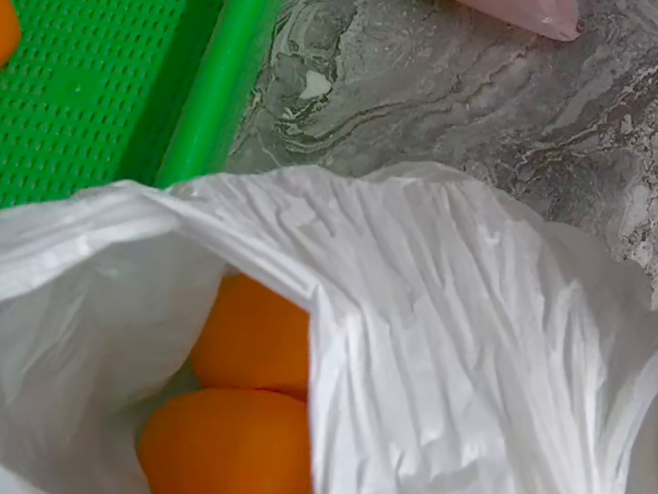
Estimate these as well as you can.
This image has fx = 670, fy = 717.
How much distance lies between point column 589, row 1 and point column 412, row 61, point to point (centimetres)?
Just about 13.5 cm.
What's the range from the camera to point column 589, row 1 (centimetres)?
Depth: 46.6 cm.
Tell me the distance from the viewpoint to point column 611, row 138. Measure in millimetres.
413 mm or so.
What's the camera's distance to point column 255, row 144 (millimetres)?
About 455 mm.
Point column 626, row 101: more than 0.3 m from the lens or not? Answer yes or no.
yes
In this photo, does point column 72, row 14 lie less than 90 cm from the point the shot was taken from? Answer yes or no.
yes
